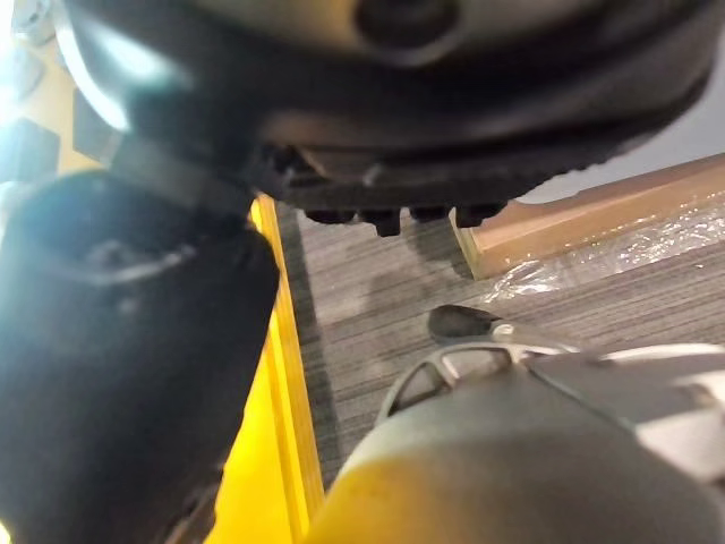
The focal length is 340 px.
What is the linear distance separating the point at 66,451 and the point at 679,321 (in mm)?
747

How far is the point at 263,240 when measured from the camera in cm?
7.8

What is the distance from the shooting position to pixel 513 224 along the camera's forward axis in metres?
0.44

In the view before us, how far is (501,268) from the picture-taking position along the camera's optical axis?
59.5cm

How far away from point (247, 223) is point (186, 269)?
1.4cm

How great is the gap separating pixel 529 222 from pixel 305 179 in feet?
1.42

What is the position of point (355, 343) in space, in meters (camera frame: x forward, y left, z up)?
(0.659, 0.025, -0.127)

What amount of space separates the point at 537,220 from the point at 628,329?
302mm

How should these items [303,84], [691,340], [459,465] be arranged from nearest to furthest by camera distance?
[303,84]
[459,465]
[691,340]

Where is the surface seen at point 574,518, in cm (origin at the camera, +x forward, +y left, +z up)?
(8.3, -5.0, -5.8)

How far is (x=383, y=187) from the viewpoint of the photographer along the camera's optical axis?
0.198ft

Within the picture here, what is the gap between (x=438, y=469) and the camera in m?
0.12

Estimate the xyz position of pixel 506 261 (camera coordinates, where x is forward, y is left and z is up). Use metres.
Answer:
(0.556, -0.223, 0.027)

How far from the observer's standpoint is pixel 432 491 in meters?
0.11

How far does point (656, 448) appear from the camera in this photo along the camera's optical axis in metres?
0.10

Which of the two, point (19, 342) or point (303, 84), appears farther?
point (19, 342)

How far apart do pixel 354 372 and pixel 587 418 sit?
0.55 meters

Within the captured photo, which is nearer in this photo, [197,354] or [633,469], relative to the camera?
[197,354]

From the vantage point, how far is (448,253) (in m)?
0.66

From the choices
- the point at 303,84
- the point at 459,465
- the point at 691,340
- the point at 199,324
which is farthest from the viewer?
the point at 691,340

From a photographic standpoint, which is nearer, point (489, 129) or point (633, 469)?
point (489, 129)

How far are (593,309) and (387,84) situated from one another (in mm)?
663

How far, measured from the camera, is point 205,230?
6.4 cm
